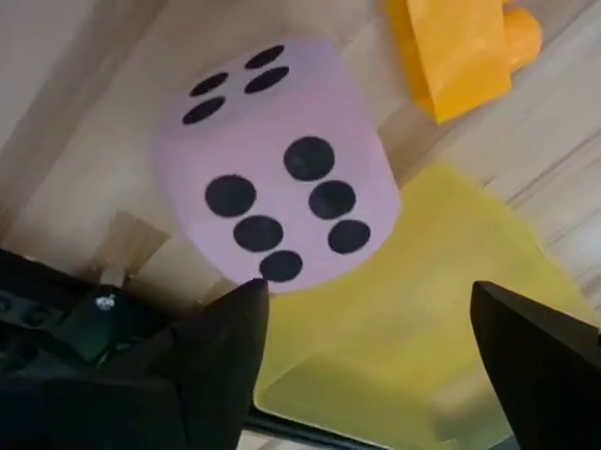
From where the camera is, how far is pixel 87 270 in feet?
0.813

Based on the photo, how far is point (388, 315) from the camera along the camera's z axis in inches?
12.49

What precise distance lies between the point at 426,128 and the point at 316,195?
111 mm

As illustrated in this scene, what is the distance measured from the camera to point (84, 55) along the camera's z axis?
7.06 inches

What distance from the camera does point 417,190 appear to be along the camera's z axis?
249 millimetres

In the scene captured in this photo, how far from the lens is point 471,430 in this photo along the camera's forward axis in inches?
14.71

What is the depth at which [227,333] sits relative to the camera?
77 millimetres

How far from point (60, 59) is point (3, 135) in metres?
0.047

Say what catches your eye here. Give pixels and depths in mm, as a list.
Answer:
- pink die (277, 163): 135 mm

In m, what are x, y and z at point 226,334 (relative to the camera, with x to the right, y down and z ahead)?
(-0.014, 0.020, 0.077)

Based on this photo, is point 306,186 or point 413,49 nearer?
point 306,186

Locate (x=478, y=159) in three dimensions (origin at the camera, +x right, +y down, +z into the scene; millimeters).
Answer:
(110, -40, 242)

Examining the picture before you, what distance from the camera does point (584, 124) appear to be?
238 mm

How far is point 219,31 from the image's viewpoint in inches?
7.12

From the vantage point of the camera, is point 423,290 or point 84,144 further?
point 423,290

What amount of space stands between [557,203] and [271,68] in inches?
9.21

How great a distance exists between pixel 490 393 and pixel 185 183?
376 millimetres

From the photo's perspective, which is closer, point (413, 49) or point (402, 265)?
point (413, 49)
